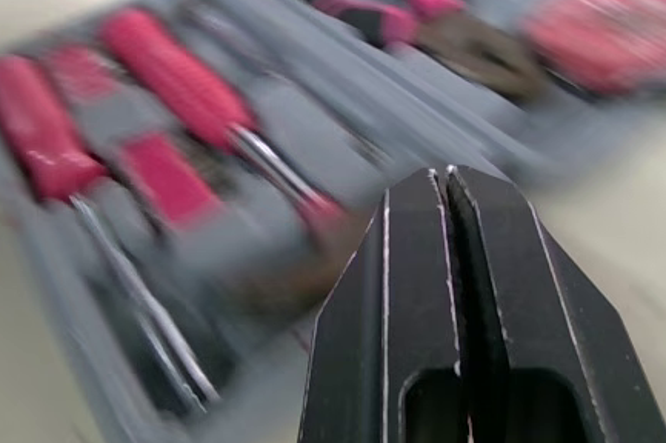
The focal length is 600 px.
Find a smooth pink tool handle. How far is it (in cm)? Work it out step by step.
Pixel: (33, 120)
Endpoints: (8, 144), (62, 109)
Size in the image = sqrt((62 - 8)^2 + (144 - 109)^2) = 64 px
Actual size: about 2.1 cm
Depth = focal length * actual size / size in the image = 600 * 2.1 / 64 = 19.7 cm
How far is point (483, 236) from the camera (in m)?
0.071
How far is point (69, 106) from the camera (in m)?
0.215
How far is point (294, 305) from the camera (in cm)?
15.8
